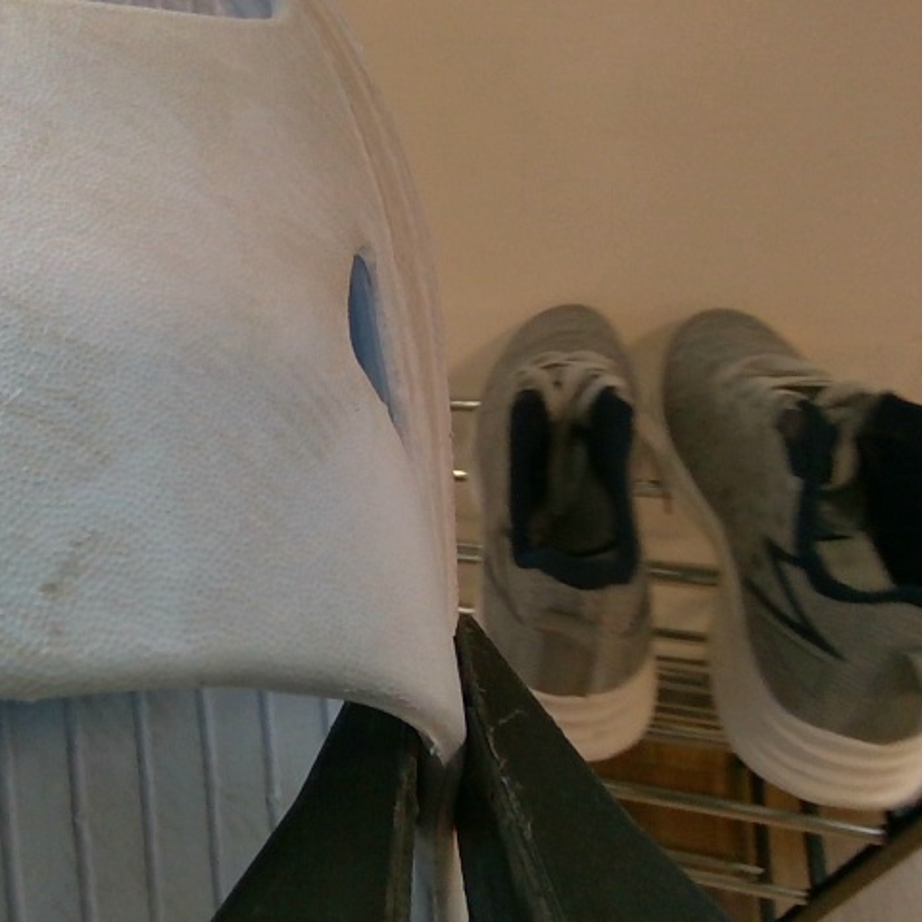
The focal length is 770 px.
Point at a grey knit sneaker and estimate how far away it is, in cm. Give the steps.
Pixel: (821, 490)
Opposite edges: (797, 352), (870, 807)
Apparent size = √((870 − 797)² + (807 − 352)²) = 461 px
Real size ≈ 20.0 cm
Distance from the camera = focal length × real size / apparent size = 770 × 20.0 / 461 = 33.4 cm
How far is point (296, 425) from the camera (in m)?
0.066
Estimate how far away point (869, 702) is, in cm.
26.3
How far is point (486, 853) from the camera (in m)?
0.072
